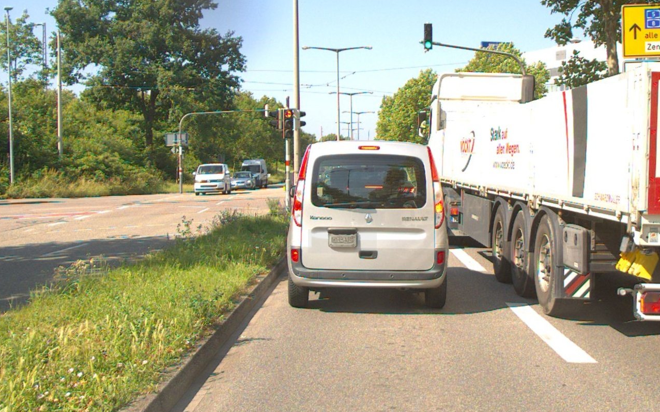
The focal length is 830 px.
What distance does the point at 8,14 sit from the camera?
47479mm

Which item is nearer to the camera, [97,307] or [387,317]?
[97,307]

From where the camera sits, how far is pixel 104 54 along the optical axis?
72.5 metres

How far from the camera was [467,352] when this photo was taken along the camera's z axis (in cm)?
700

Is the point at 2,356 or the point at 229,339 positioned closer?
the point at 2,356

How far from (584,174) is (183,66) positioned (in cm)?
7341

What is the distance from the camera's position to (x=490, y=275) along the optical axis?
39.4 ft

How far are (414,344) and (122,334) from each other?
3.06 metres

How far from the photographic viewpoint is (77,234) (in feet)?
73.5

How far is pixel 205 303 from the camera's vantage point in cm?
724

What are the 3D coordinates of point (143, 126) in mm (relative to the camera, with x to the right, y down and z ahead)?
(-16807, -6903, 75963)

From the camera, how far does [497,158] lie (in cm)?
1155

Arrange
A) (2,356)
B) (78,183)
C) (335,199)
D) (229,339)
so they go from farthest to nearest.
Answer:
(78,183), (335,199), (229,339), (2,356)

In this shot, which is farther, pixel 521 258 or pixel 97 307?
pixel 521 258

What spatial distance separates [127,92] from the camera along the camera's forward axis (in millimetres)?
75005

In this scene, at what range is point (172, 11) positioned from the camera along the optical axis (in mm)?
75588

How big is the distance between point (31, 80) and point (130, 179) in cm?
1003

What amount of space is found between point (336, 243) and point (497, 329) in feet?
6.31

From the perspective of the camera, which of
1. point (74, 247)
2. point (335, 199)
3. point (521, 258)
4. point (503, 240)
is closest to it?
point (335, 199)

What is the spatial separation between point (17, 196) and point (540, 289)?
43.1 m

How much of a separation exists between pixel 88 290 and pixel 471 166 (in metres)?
7.43

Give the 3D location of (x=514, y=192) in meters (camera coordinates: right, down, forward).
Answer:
(2.34, -0.16, 10.50)

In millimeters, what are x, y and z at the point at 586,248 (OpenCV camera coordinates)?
(2311, 368, 7459)
